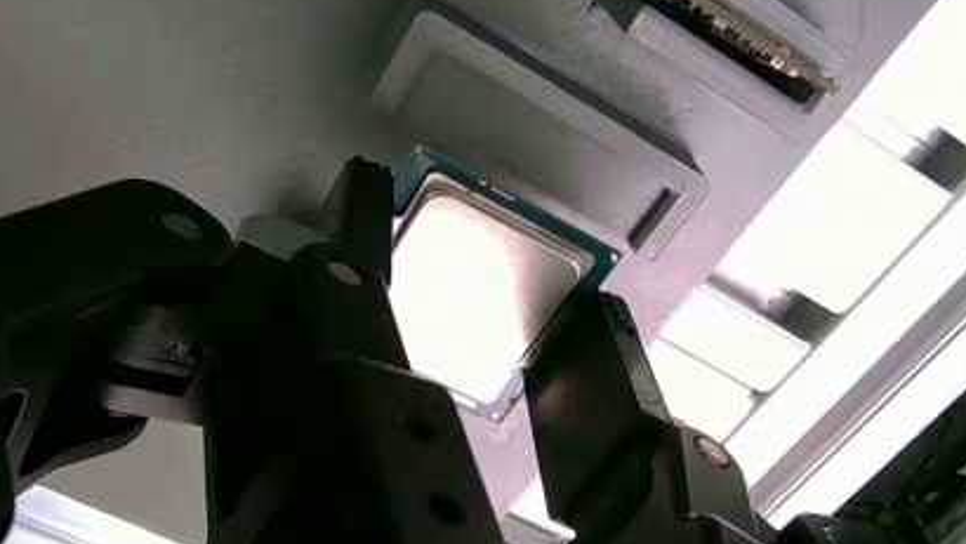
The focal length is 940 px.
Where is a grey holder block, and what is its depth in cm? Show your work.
Location: (460, 83)
Opposite edges: (394, 51), (685, 217)
Span in the image = sqrt((685 - 394)**2 + (217 - 51)**2) = 335 px
Physical span ~ 5.8 cm
Distance = focal length * physical span / span in the image = 940 * 5.8 / 335 = 16.3 cm
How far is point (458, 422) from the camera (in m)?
0.09
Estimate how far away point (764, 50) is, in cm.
13.5
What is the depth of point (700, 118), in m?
0.16
